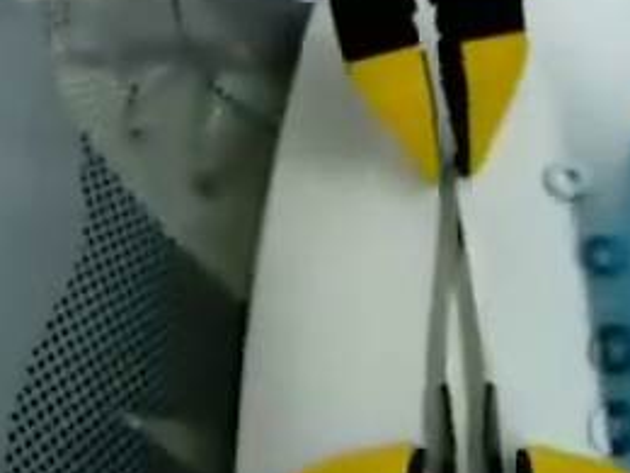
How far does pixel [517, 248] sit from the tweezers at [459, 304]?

I'd say 26 mm.

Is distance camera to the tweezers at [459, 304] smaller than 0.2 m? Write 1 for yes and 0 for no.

1

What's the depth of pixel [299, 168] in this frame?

About 180 mm.

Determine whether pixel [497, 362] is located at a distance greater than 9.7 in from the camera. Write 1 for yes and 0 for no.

0

